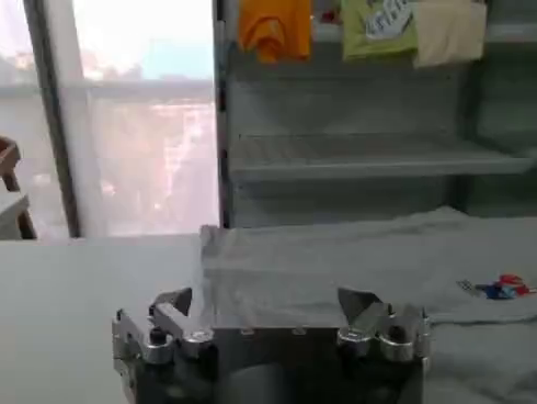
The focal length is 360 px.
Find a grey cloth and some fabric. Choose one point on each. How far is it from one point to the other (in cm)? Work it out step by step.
Grey cloth: pixel (512, 355), depth ≈ 27.7 cm
Fabric: pixel (273, 21), depth ≈ 88.2 cm
Difference across the image ≈ 58.3 cm
Depth difference = 88.2 - 27.7 = 60.5 cm
Total distance = √(difference across the image² + depth difference²) = √(58.3² + 60.5²) = 84.0 cm
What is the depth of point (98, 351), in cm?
28.5
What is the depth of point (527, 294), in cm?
34.8
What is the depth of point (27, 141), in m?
1.582
